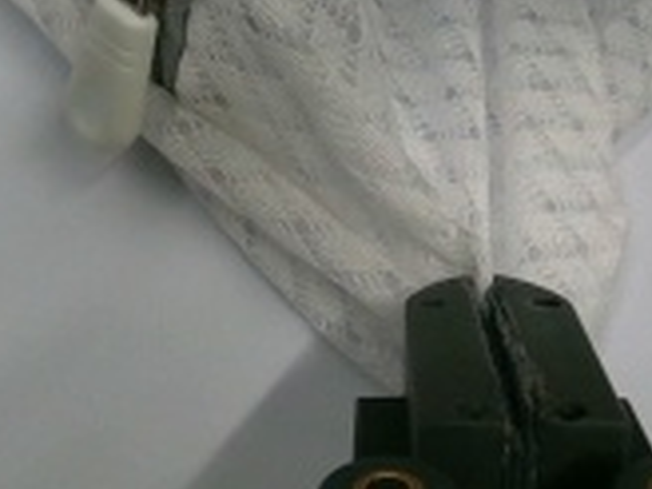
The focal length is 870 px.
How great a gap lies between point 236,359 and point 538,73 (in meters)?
0.06

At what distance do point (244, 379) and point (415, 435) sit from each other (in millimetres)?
45

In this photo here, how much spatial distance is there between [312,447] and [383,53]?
0.166ft

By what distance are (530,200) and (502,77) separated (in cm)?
2.0

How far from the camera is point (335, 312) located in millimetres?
100

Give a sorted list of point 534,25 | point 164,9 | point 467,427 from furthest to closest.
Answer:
1. point 534,25
2. point 164,9
3. point 467,427

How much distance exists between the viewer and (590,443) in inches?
2.77

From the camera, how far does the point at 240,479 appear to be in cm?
11.0

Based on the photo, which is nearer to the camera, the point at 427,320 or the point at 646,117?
the point at 427,320

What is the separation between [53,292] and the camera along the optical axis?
12.0 cm

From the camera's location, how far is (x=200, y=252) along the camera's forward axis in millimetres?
109

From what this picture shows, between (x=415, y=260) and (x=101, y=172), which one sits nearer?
(x=415, y=260)

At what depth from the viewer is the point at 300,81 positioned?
9.8cm

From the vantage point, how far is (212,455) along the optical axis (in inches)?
4.41

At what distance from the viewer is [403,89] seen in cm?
11.3

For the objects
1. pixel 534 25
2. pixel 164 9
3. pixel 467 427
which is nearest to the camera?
pixel 467 427

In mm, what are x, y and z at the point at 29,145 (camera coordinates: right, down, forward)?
(-42, -14, 129)

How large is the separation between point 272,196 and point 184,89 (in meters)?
0.02

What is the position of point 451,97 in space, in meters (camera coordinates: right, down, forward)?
(0.016, -0.019, 0.112)

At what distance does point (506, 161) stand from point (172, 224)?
4.7 cm

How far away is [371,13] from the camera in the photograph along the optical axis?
11.4cm

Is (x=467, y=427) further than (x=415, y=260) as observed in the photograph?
No

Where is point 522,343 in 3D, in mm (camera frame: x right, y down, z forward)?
(20, 10, 83)
